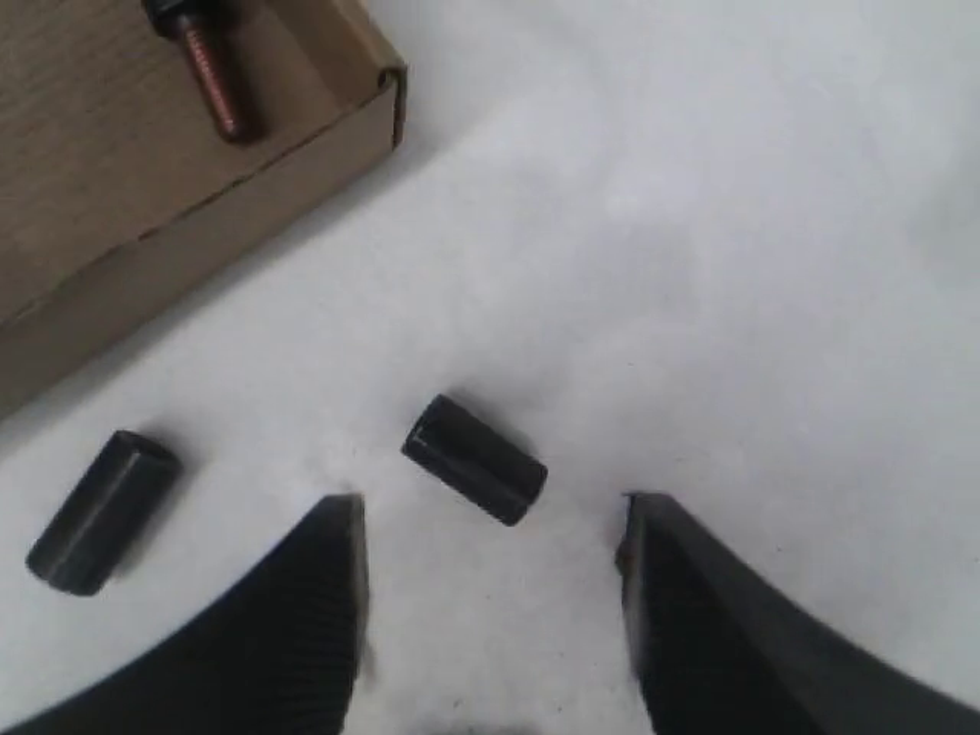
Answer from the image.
The real-world width of the sleeve near (473, 460) is close to 0.7 in.
In real life, the sleeve near (473, 460) is about 1.3 in long.
Comparing the sleeve near (473, 460) and the box near (186, 253), the more distant object is the sleeve.
